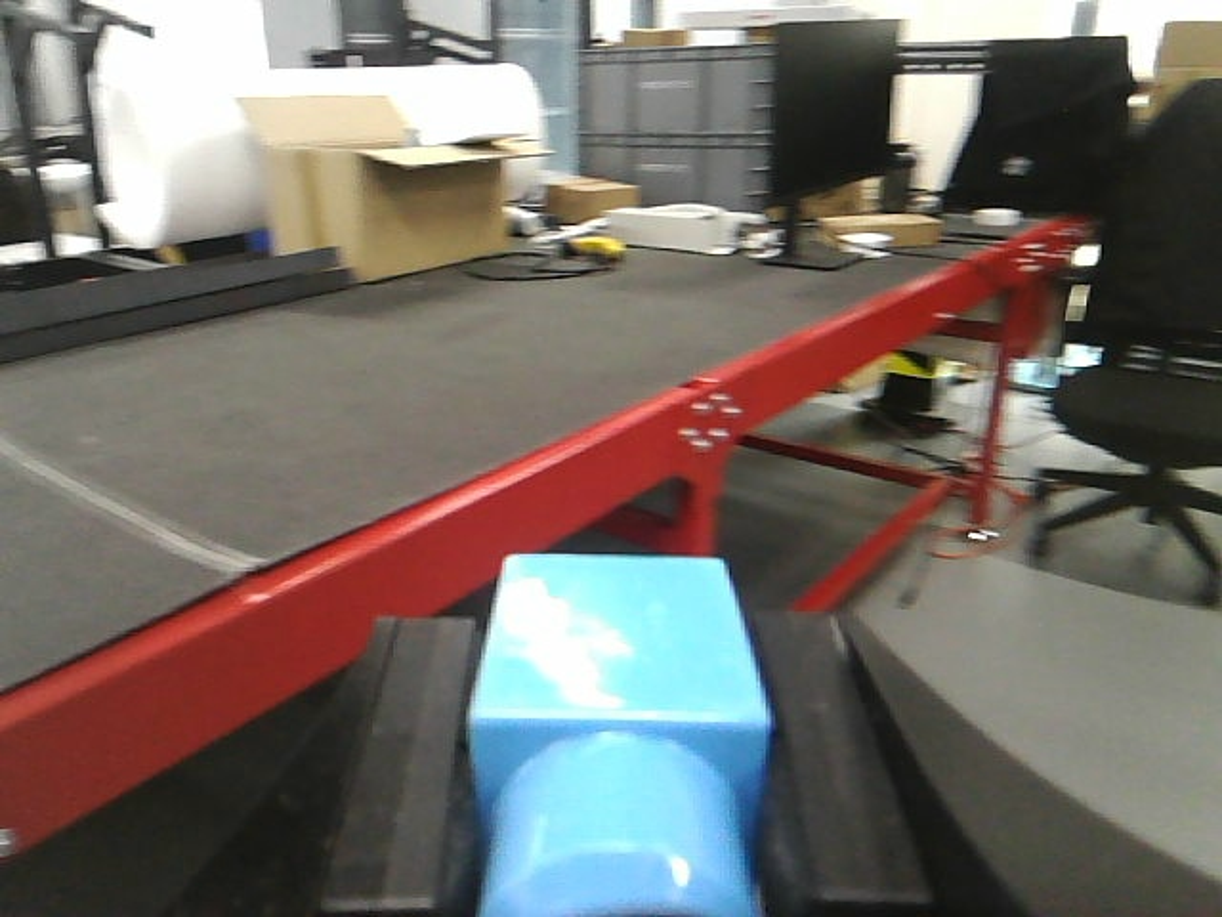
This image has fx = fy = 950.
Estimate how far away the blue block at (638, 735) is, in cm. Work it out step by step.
Physical size ~ 3.0 cm
Endpoints: (468, 735), (772, 735)
Size in pixels = 772 - 468 = 304 px
Depth = focal length * physical size / size in pixels = 950 * 3.0 / 304 = 9.4 cm
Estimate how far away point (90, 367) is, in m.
1.322
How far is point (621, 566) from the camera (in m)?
0.120
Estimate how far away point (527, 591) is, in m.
0.112
